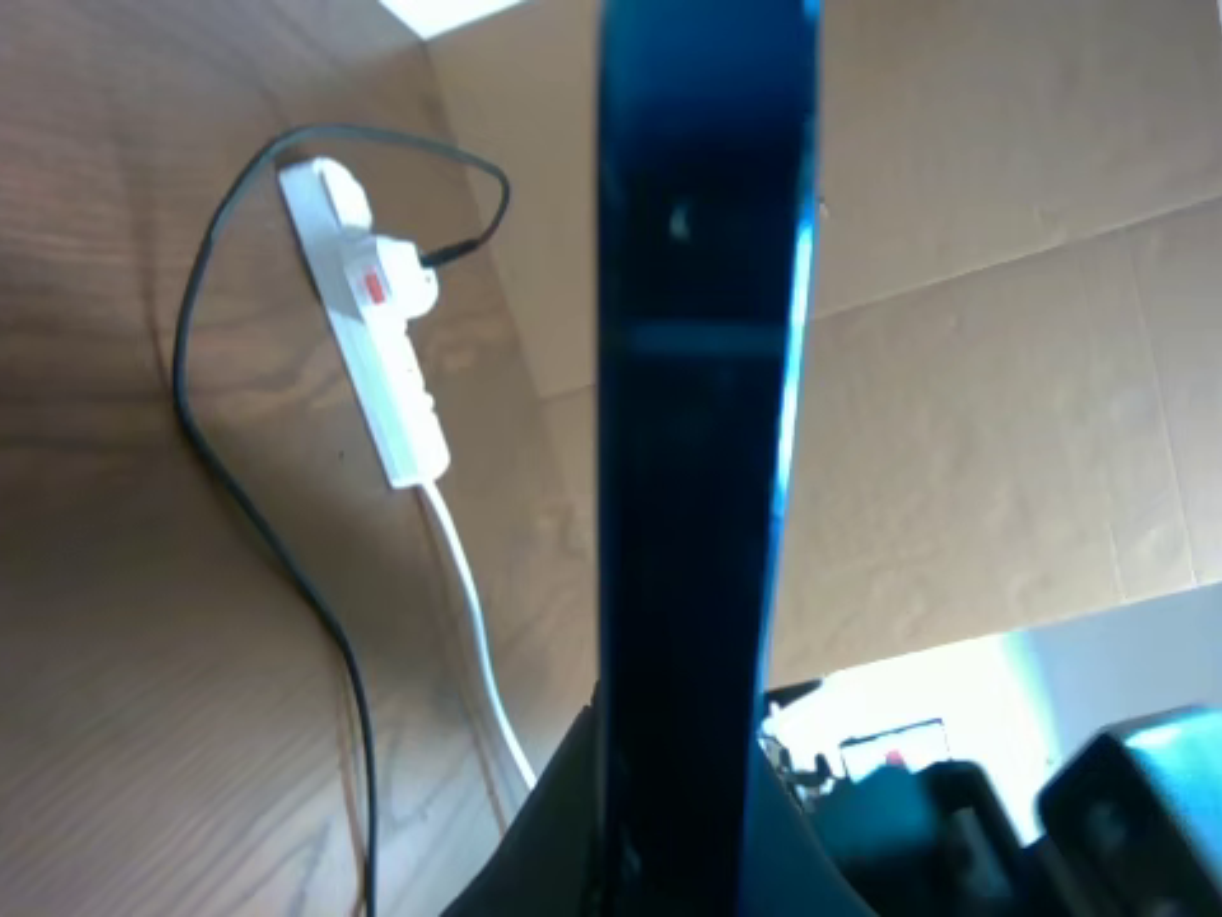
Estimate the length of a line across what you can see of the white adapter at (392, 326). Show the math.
Physical size ≈ 20.5 cm
Edge pixels: (330, 159), (444, 467)
Size in the image = √((444 − 330)² + (467 − 159)²) = 328 px
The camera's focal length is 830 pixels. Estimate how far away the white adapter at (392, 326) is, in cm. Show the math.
Depth = focal length × physical size / size in the image = 830 × 20.5 / 328 = 51.9 cm
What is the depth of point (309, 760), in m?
0.376
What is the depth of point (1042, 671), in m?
2.907
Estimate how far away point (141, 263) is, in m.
0.356
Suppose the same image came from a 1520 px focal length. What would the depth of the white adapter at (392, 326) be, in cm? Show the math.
Depth = focal length × physical size / size in the image = 1520 × 20.5 / 328 = 95.0 cm
